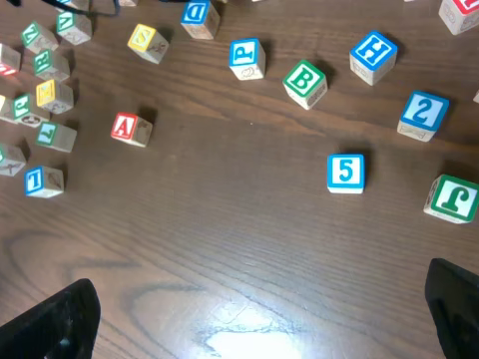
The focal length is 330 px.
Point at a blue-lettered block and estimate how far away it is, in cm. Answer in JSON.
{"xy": [345, 168], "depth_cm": 27.6}
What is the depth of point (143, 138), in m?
0.371
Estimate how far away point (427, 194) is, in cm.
28.0
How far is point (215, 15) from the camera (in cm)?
36.6
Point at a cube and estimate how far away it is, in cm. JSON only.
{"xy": [427, 106], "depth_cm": 26.4}
